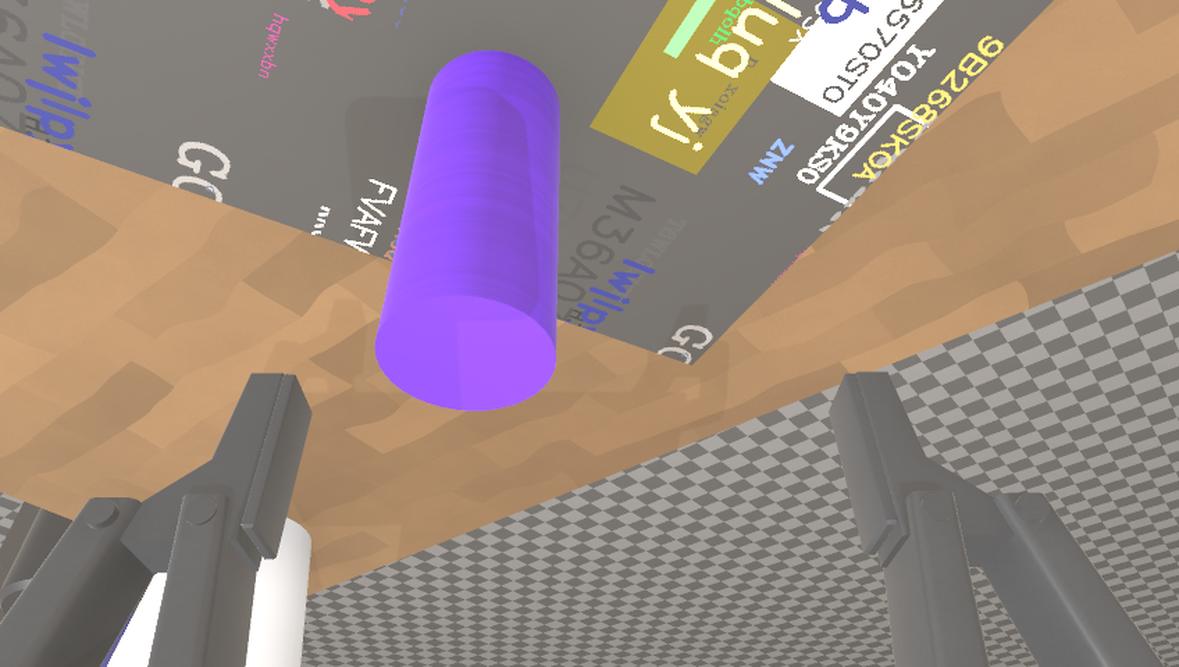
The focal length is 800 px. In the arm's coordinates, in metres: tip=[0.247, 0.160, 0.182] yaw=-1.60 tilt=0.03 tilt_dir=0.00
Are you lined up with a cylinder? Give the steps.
Cylinder: pixel (478, 241)
Going straight down, the gripper lands at: (572, 128)
Error right in the image ≈ -0.017 m
Error up in the image ≈ 0.021 m (as if seen from straight overhead; perspective puts the point's pixel below the landing spot)
Image right, in the arm's axes = (cos(yaw), sin(yaw)) = (cos(-1.60), sin(-1.60)) = (-0.029, -1.000)
Image up, in the arm's axes = (-sin(yaw), cos(yaw)) = (1.000, -0.029)
Move = error right × image right + error up × image up = -0.017 × (-0.029, -1.000) + 0.021 × (1.000, -0.029) = (0.021, 0.016) m
Goal = tip + move = (0.247, 0.160) + (0.021, 0.016) = (0.268, 0.176) m
Distance to move = √(0.021² + 0.016²) = 0.026 m
Lined up (within 0.02 m)? 0.026 ≥ 0.02, so no
